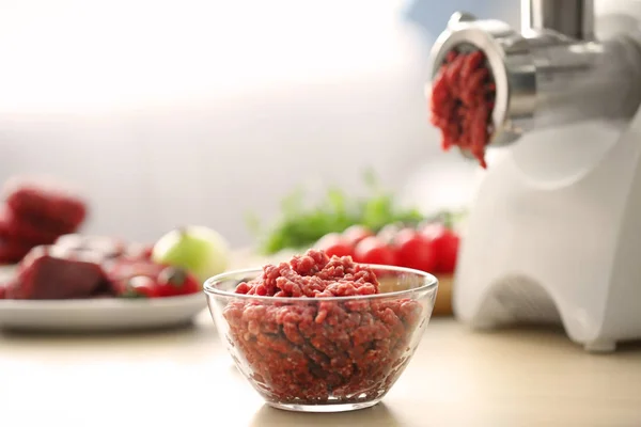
Tell me the width of the minced meat in bowl @ <321, 329> in the real world. [meters] Answer in JSON.

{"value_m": 0.11}

Need to know how long the clear glass bowl rim is before moving on. [meters] Answer in JSON.

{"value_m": 0.13}

In this picture, how far from the camera is the red tomato @ <443, 247>, in meters? Answer in JSON.

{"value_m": 1.12}

Find the distance between the green apple @ <193, 251> and the red tomato @ <443, 247>. [meters] Answer in JSON.

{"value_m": 0.28}

Which is bigger in real life, the red tomato @ <443, 247> or the green apple? Answer in JSON.

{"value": "green apple"}

The glass bowl base — real length, in meters? Answer in JSON.

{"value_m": 0.06}

